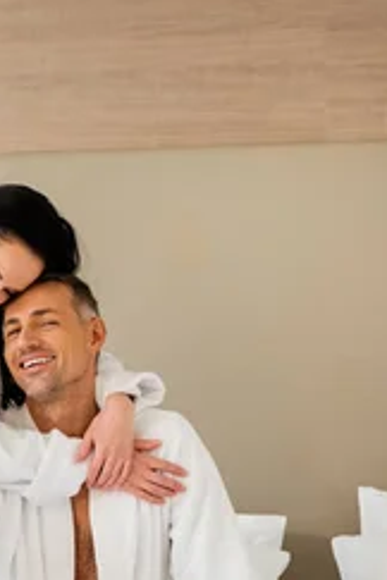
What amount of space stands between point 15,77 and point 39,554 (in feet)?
5.01

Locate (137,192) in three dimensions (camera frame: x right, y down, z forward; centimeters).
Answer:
(-13, -22, 437)

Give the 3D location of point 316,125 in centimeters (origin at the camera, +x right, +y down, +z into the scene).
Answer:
(27, -37, 430)

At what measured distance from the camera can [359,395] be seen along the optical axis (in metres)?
4.22

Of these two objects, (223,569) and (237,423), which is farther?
(237,423)

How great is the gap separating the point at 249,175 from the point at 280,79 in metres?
0.23

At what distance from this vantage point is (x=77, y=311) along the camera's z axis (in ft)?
11.4

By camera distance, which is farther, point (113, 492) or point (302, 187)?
point (302, 187)

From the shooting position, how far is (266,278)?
4.28 metres

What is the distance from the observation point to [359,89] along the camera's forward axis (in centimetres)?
428

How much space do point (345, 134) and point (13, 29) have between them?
0.82m

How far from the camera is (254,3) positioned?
4.34m

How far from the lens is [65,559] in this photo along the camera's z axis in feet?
10.8

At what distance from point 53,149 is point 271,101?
1.69 feet

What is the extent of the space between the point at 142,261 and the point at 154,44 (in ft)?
1.64

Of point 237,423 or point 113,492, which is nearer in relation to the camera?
point 113,492

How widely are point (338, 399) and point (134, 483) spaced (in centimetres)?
101

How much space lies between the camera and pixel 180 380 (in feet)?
14.2

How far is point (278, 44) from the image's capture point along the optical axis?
14.2 ft

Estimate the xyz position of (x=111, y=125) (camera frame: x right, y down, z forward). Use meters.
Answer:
(-0.19, -0.38, 4.40)

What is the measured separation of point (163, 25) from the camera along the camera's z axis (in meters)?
4.39
